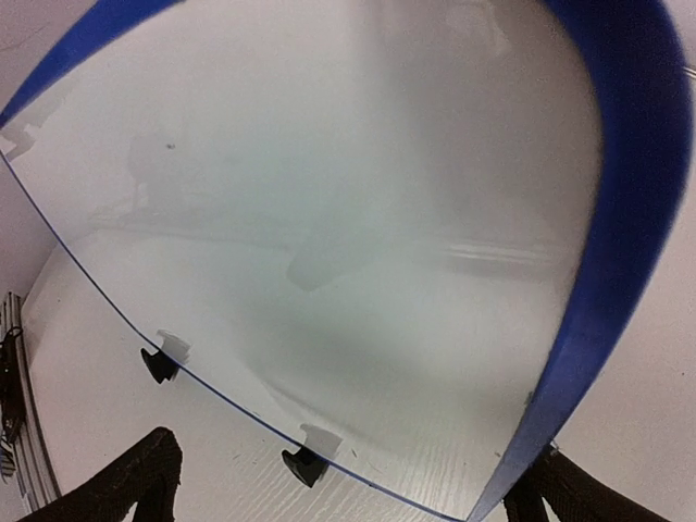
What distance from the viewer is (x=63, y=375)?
0.37m

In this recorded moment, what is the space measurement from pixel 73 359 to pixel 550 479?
0.49 meters

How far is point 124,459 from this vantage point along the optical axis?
2.87 inches

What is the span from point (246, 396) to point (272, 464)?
5.1cm

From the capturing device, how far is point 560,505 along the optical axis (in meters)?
0.06

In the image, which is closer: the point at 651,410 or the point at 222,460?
the point at 651,410

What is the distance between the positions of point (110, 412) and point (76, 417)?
0.257 feet

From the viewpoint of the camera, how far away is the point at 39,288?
0.51 m

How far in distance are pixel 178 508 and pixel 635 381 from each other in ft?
1.05

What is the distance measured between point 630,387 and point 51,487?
0.56 meters

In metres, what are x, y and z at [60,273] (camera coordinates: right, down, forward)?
(-0.443, 0.015, 0.481)

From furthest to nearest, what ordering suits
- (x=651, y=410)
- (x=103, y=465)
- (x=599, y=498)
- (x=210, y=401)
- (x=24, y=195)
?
(x=24, y=195), (x=103, y=465), (x=210, y=401), (x=651, y=410), (x=599, y=498)

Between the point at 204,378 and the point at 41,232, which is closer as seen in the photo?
the point at 204,378

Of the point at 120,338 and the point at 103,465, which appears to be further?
the point at 120,338

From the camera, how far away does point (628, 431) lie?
0.14m

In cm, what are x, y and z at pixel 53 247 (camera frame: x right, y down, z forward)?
(-52.3, -3.0, 54.8)

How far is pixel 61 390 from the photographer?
0.36 meters

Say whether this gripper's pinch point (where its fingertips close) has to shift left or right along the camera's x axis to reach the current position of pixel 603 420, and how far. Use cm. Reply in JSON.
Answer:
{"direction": "right", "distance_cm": 13.6}

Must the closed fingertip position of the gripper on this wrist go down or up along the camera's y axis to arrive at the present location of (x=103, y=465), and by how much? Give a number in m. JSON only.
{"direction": "down", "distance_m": 0.148}

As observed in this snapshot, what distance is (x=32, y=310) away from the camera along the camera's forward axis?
0.49 metres

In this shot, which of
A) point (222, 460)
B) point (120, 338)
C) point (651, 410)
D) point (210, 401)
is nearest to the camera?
point (651, 410)

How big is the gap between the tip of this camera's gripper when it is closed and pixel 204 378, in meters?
0.18

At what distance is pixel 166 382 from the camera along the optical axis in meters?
0.29

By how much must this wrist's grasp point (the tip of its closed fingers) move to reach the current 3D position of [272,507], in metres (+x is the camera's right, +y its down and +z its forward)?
(-0.046, 0.107, 0.111)

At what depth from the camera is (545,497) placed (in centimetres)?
6.7

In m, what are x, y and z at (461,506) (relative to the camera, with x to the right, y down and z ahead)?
(0.064, 0.127, 0.161)

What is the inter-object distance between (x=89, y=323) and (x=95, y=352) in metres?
0.05
